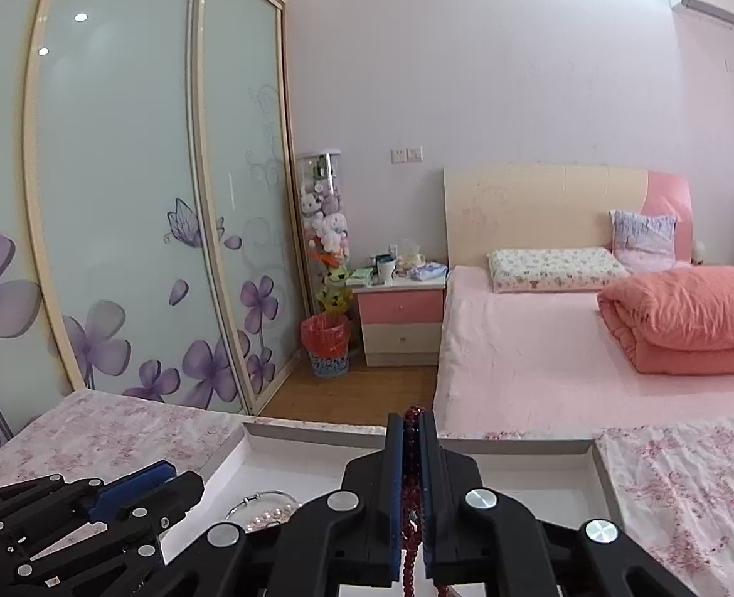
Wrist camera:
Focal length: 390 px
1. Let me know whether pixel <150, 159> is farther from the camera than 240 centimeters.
No.
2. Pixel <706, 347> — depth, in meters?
0.762 meters.
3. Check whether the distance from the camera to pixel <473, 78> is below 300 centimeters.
Yes.
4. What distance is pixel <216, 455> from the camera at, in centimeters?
31.3 centimeters.
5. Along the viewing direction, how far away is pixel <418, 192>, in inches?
84.2 inches.
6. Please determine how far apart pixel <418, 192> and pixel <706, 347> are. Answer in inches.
66.4 inches.
